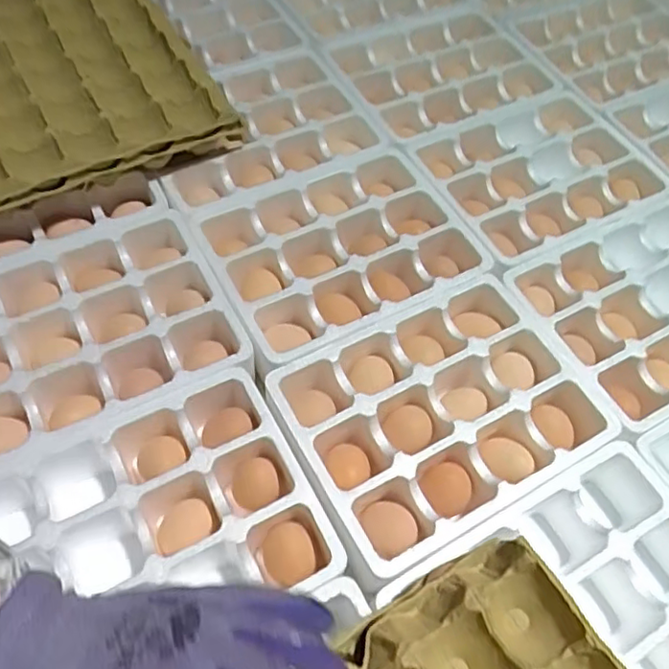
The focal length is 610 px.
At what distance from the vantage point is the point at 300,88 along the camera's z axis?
67.4 centimetres

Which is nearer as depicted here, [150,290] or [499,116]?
[150,290]

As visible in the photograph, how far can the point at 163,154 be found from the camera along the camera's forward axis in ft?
1.87

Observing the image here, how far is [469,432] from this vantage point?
48.5cm

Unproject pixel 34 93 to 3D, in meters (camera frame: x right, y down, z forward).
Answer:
(-0.280, -0.224, 0.564)

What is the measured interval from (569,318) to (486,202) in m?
0.15

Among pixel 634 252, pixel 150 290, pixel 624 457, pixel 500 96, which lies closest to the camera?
pixel 624 457

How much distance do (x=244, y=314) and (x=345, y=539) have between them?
21.2cm

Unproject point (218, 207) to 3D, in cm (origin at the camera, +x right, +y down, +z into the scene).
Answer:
(-11.2, -12.2, 58.3)

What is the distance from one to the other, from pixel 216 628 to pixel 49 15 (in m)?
0.57

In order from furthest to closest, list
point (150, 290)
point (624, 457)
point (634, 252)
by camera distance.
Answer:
point (634, 252), point (150, 290), point (624, 457)

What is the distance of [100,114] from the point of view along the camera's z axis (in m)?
0.56

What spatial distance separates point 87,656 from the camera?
256 mm

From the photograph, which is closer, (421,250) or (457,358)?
(457,358)

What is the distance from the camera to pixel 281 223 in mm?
614

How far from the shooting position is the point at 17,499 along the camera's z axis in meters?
0.47

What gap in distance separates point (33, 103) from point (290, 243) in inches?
10.22

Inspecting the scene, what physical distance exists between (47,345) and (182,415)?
0.496ft

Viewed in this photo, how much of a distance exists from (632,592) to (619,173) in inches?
17.48

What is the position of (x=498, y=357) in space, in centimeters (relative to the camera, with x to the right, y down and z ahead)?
(15.4, 2.2, 56.8)

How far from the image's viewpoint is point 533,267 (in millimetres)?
581

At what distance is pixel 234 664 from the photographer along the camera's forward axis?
26.7cm

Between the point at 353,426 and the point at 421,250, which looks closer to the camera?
the point at 353,426
